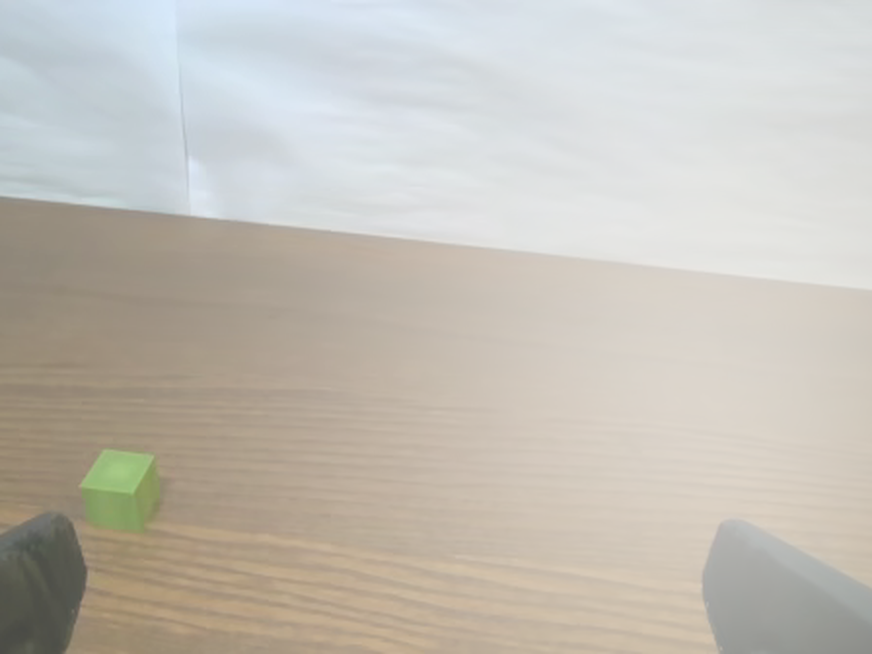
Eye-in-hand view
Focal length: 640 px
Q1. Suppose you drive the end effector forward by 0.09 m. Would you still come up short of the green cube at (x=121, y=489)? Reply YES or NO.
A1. YES

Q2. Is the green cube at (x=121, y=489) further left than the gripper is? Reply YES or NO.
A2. YES

